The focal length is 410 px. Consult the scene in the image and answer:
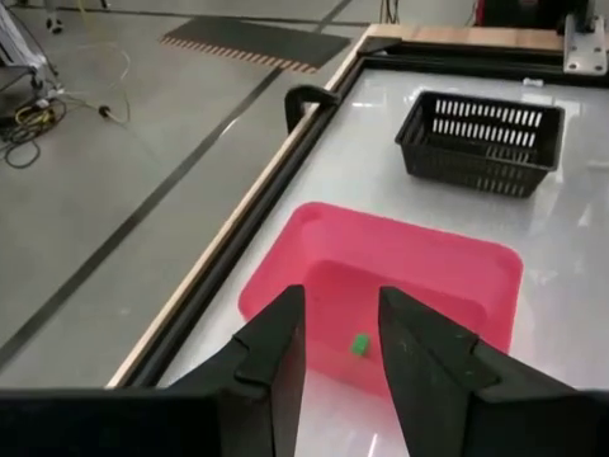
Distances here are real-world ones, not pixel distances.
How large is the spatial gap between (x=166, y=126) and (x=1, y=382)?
1.451 metres

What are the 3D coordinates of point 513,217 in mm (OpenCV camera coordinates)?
(209, -11, 409)

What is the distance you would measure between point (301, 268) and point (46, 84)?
3074mm

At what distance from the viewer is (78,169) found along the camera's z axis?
2.101 metres

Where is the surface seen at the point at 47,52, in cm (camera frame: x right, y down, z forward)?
(-204.3, -139.7, 325.1)

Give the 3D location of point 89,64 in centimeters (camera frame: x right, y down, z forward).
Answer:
(-157.9, -120.6, 300.7)

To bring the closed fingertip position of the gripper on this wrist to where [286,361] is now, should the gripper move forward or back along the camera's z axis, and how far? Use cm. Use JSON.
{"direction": "back", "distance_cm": 4.2}

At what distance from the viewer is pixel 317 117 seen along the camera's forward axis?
1.825 ft

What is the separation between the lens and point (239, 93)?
2.411 meters

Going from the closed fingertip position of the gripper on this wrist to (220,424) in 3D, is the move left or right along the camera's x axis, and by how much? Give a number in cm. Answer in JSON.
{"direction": "left", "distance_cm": 1.8}

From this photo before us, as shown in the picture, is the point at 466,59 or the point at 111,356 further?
the point at 111,356

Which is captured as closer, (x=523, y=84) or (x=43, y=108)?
(x=523, y=84)

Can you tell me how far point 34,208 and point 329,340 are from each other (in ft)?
6.755

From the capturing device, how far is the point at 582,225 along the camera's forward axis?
39.1cm

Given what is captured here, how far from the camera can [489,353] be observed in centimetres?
6.9

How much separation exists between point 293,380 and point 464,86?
0.603 meters

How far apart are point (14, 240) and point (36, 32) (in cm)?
276.1

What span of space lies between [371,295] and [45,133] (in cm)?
264.5

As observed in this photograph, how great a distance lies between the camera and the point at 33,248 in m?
1.746

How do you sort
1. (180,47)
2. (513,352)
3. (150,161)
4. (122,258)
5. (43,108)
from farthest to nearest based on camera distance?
(180,47), (43,108), (150,161), (122,258), (513,352)

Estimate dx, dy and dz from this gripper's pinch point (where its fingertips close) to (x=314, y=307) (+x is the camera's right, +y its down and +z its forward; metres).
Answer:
(-0.002, 0.051, 0.256)

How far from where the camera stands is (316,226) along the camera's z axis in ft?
1.223

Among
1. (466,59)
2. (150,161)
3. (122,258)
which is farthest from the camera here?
(150,161)

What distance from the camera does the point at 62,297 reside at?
1.534 metres

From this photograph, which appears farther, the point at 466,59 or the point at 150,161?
the point at 150,161

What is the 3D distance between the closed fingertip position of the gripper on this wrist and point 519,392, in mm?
57

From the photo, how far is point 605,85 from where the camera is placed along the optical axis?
542 mm
